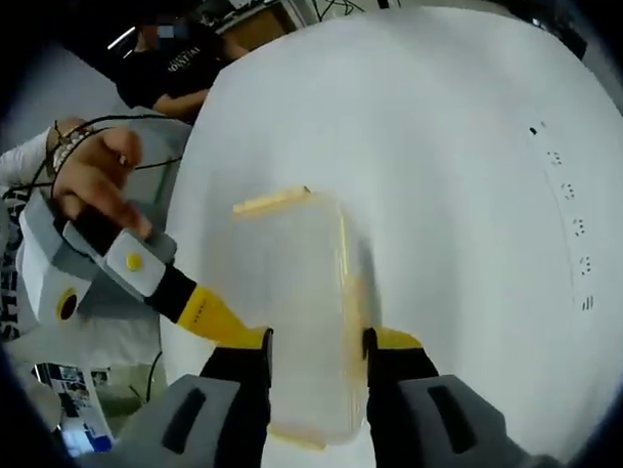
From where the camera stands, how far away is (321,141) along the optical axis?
0.24 meters

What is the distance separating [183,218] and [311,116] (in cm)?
26.1

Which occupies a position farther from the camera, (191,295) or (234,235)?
(234,235)

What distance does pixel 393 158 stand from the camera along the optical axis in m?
0.20

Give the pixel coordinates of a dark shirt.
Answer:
[175,62]

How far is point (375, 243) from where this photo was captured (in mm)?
189

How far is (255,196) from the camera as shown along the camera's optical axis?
26.2cm

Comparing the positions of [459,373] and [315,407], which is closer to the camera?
[459,373]

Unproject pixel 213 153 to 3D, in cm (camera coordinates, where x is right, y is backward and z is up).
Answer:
(-17.5, -33.7, 14.3)

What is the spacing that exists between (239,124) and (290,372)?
0.37 m

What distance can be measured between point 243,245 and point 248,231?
0.053 feet

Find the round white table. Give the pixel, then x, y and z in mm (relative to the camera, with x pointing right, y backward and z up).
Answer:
(472, 138), at (173, -169, 104)

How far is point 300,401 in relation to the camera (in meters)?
0.17

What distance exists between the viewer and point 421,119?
19.9cm

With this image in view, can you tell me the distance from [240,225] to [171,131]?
0.38 meters

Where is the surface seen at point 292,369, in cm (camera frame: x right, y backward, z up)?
(-2.0, -18.4, -13.4)

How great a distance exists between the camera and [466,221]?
0.16 metres

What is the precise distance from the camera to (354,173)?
0.21 metres

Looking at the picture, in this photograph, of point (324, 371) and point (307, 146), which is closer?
point (324, 371)
